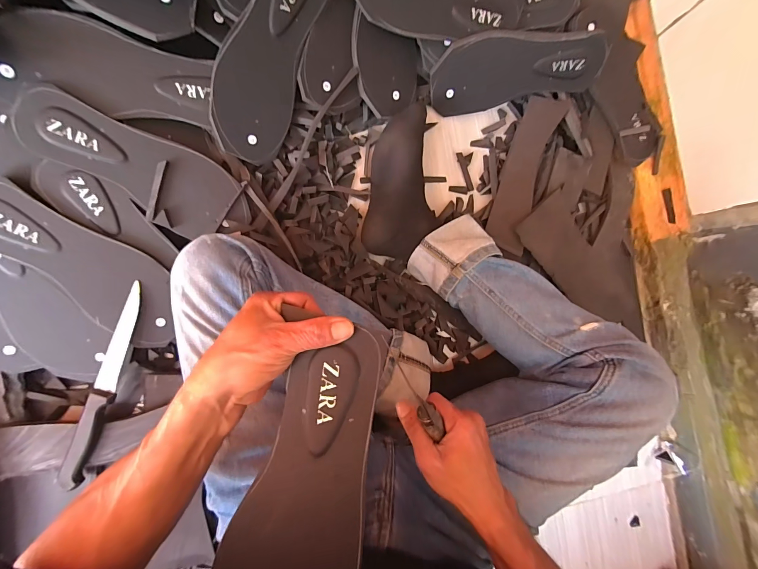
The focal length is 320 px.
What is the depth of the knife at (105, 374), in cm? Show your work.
Opposite edges: (141, 286), (63, 489)
Actual size across the view ≈ 27.1 cm
Apparent size = √((141 − 63)² + (489 − 286)²) = 217 px
Distance from the camera = focal length × actual size ÷ apparent size = 320 × 27.1 ÷ 217 = 40.0 cm
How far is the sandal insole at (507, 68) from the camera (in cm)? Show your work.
Opposite edges: (430, 82), (607, 47)
Actual size across the view ≈ 27.7 cm
Apparent size = √((607 − 430)² + (82 − 47)²) = 180 px
Distance from the camera = focal length × actual size ÷ apparent size = 320 × 27.7 ÷ 180 = 49.2 cm
